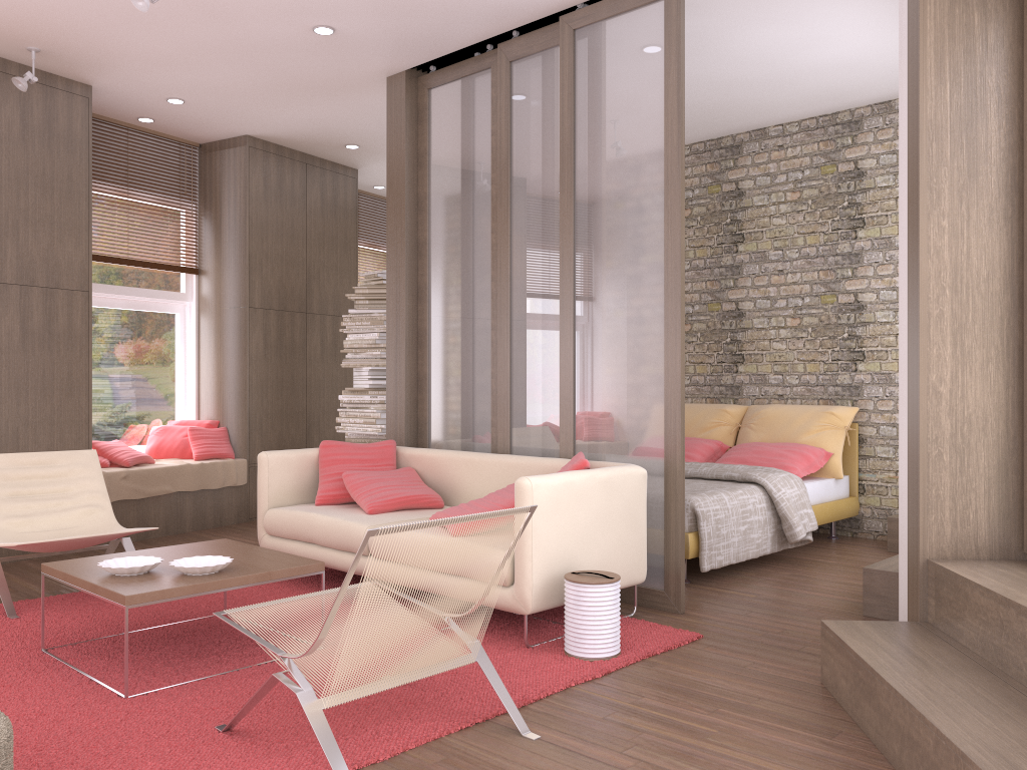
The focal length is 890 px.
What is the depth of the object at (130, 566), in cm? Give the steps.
Edges: (98, 565), (162, 560)
Physical size ~ 26.0 cm
Apparent size = sqrt((162 - 98)**2 + (565 - 560)**2) = 64 px
Distance = focal length * physical size / apparent size = 890 * 26.0 / 64 = 361.6 cm
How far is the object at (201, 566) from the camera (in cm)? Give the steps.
Edges: (170, 563), (231, 562)
Physical size ~ 24.6 cm
Apparent size = sqrt((231 - 170)**2 + (563 - 562)**2) = 61 px
Distance = focal length * physical size / apparent size = 890 * 24.6 / 61 = 358.9 cm
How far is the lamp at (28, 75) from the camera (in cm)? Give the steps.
Edges: (40, 49), (19, 89)
Physical size ~ 28.2 cm
Apparent size = sqrt((40 - 19)**2 + (89 - 49)**2) = 45 px
Distance = focal length * physical size / apparent size = 890 * 28.2 / 45 = 557.7 cm
